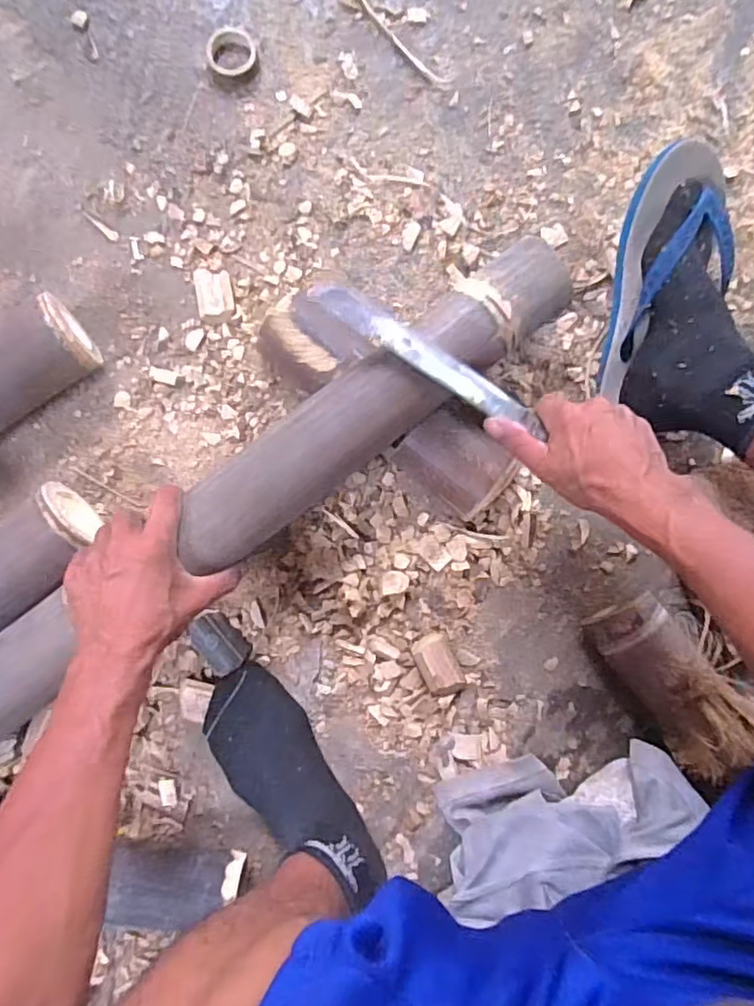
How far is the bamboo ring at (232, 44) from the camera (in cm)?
62.6
